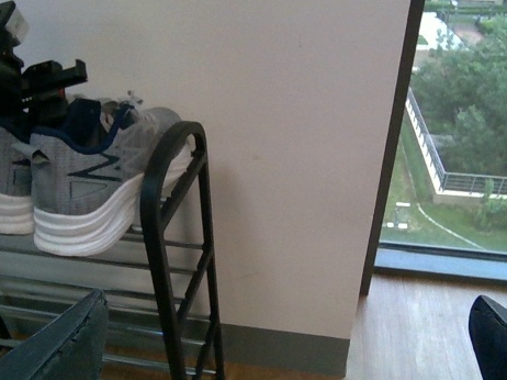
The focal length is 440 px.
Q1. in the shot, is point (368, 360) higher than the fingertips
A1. No.

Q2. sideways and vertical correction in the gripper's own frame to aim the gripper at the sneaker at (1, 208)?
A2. 24.3 centimeters left, 13.2 centimeters down.

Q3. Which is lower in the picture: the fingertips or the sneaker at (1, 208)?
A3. The fingertips.

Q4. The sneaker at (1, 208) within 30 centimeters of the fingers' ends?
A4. No.

